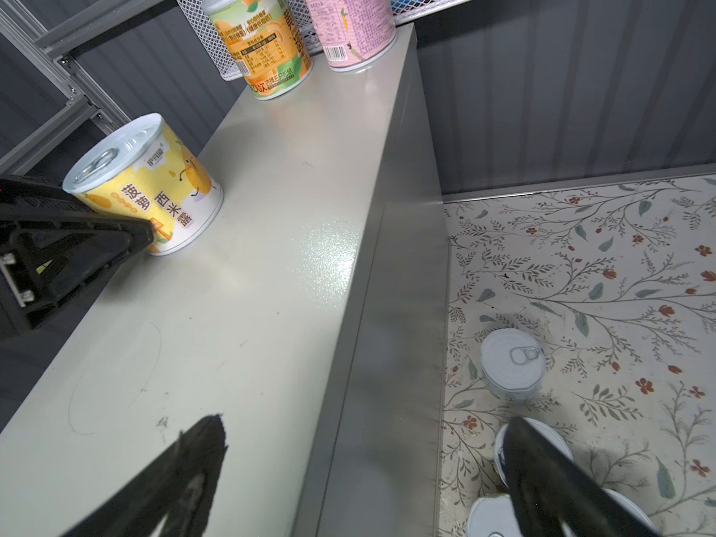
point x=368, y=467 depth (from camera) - 16.3 centimeters.
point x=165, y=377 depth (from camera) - 16.3 centimeters.
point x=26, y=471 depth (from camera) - 16.2 centimeters.
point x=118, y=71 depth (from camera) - 60.0 centimeters.
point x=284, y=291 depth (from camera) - 16.5 centimeters.
